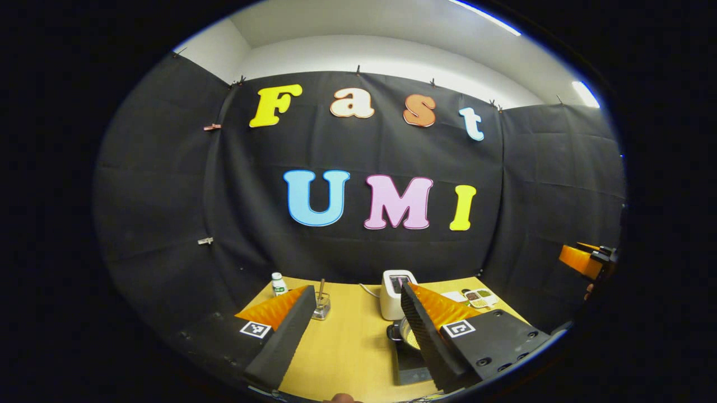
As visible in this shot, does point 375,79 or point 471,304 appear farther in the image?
point 375,79

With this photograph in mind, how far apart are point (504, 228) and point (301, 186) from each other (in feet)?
4.312

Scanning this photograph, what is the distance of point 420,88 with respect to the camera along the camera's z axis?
2.865 ft

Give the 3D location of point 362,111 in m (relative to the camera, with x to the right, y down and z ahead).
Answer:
(0.022, -0.588, 0.865)

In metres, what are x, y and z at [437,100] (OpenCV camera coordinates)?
(0.504, -0.757, 0.879)

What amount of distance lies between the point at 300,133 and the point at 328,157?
8.83 inches

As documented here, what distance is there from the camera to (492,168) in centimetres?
92.2

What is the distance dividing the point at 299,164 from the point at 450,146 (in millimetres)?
855

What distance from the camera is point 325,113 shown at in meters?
0.858

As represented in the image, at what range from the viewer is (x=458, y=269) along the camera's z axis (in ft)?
3.093

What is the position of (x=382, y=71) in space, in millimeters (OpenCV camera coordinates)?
(163, -996, 861)

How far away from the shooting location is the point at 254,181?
84.7 centimetres

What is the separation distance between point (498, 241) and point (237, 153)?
5.820 ft

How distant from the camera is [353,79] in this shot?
2.756 ft

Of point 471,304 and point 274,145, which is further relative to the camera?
point 274,145

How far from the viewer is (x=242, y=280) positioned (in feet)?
2.661

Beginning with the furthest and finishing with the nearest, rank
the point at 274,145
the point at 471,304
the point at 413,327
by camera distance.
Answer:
the point at 274,145 → the point at 471,304 → the point at 413,327

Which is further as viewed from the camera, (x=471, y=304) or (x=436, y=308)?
(x=471, y=304)

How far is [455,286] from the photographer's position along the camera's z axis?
734 millimetres

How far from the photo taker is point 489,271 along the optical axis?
3.102 feet

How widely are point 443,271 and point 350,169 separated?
34.12 inches

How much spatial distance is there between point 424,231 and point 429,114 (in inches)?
30.49

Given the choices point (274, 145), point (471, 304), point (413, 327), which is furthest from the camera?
point (274, 145)
